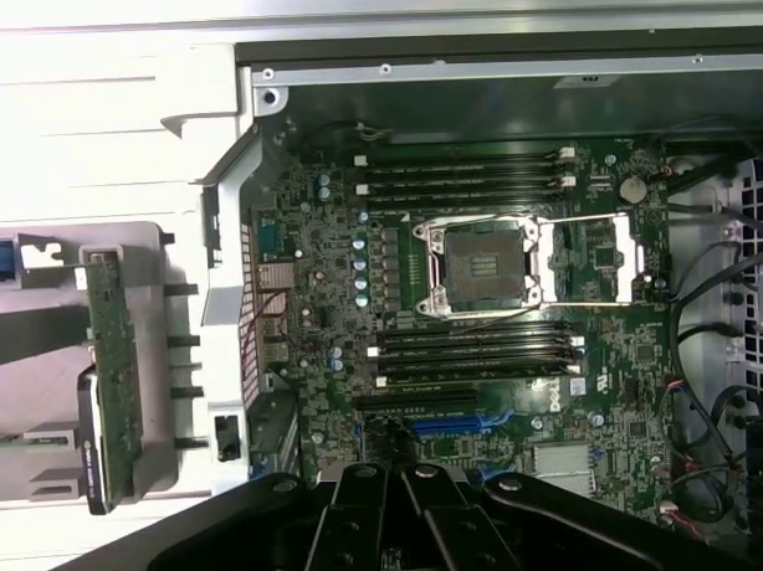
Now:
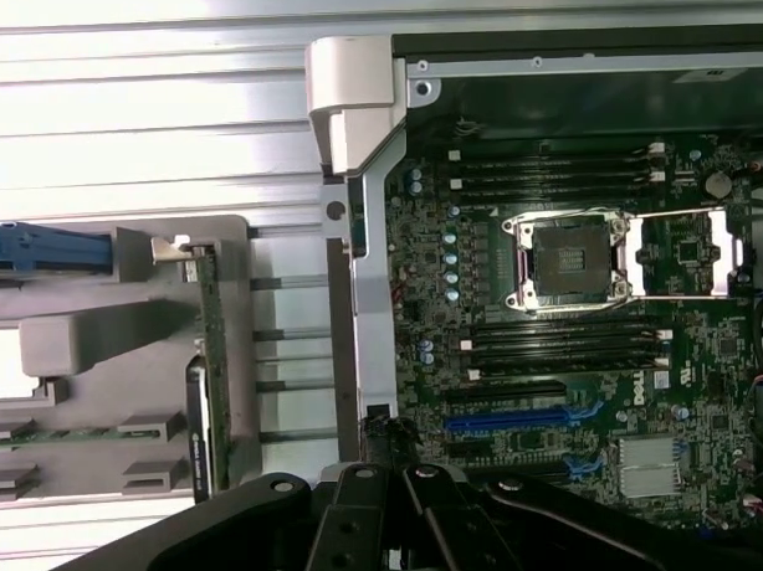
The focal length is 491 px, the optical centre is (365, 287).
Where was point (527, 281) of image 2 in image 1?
[439, 287]
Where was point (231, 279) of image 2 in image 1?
[142, 285]
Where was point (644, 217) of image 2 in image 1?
[556, 223]
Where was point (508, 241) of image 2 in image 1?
[420, 247]
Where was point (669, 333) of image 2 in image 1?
[580, 339]
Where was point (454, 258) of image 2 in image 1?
[363, 264]
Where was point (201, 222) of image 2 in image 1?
[113, 228]
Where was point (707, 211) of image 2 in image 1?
[612, 217]
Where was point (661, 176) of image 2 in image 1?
[572, 181]
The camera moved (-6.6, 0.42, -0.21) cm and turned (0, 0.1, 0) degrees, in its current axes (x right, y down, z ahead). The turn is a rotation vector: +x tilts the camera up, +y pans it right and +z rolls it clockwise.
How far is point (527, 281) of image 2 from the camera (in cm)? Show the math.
Same point in image 1: (439, 287)
Lens distortion: small
Without the rotation = (439, 287) rotated by (0, -0.1, 0) degrees = (438, 287)
Disparity in x = 438 - 527 = -89 px
Pixels from centre = 438 - 365 = 73 px
Depth = (focal length × move right - pixels from centre × move ahead) / disparity = (491 × (-6.6) - 73 × (-0.21)) / (-89) = (-3240.6 - (-15.33)) / (-89) = -3225.27 / (-89) = 36.2 cm
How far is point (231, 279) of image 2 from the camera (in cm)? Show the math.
Same point in image 1: (142, 285)
Lens distortion: small
Without the rotation = (142, 285) rotated by (0, -0.1, 0) degrees = (141, 285)
Disparity in x = 141 - 231 = -90 px
Pixels from centre = 141 - 365 = -224 px
Depth = (focal length × move right - pixels from centre × move ahead) / disparity = (491 × (-6.6) - (-224) × (-0.21)) / (-90) = (-3240.6 - 47.04) / (-90) = -3287.64 / (-90) = 36.5 cm
